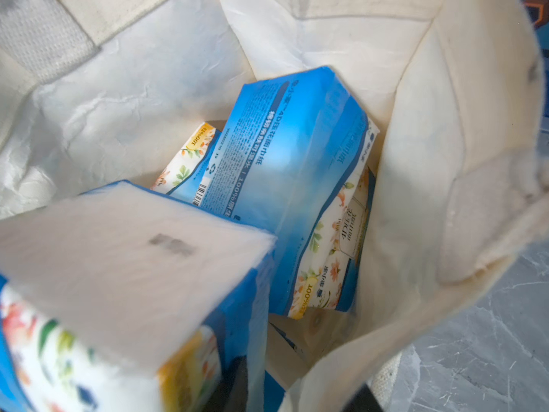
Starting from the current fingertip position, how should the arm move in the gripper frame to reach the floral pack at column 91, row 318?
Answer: You'd move 5.5 cm left, 3.6 cm up and 1.1 cm back.
